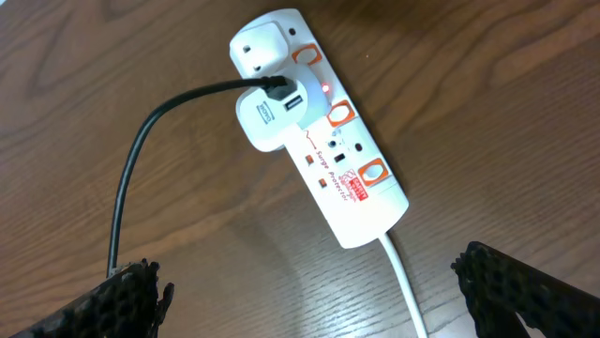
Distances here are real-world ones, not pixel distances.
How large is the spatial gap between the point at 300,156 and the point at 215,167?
0.098 m

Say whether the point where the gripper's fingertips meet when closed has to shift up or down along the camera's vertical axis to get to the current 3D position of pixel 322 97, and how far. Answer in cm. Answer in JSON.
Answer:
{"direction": "up", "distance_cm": 8.5}

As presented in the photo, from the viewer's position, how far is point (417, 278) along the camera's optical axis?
0.264m

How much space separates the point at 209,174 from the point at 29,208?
25.2 centimetres

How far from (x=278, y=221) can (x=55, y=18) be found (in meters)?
0.337

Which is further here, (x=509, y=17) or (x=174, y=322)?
(x=174, y=322)

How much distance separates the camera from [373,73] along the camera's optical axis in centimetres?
26.0

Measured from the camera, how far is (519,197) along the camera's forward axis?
240 millimetres

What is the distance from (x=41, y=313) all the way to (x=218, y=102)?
355 mm

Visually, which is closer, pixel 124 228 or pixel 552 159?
pixel 552 159

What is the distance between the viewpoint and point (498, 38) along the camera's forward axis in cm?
23.6

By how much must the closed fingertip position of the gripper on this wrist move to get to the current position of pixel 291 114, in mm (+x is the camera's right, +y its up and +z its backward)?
(-4, 73, -124)

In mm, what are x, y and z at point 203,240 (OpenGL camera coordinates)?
(-96, -75, -313)

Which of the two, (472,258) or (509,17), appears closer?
(472,258)

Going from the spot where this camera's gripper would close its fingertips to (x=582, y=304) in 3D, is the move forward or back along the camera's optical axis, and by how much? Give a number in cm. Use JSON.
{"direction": "back", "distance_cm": 3.5}

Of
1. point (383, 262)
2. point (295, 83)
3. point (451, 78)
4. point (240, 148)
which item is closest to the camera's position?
point (295, 83)

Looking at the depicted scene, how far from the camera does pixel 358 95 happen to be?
26.4 centimetres

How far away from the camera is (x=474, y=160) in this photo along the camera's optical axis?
24.6 centimetres

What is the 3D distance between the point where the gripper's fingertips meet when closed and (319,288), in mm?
209

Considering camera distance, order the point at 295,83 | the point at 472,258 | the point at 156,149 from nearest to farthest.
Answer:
1. the point at 472,258
2. the point at 295,83
3. the point at 156,149

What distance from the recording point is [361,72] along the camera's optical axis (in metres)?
0.262

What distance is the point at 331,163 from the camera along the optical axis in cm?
24.8

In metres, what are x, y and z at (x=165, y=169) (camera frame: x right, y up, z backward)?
(-0.138, -0.002, -0.318)

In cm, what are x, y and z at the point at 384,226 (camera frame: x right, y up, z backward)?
(7.0, -4.7, -24.2)

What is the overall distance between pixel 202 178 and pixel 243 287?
11.7 centimetres

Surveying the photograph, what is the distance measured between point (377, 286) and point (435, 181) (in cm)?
10.7

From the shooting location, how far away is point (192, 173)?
0.310m
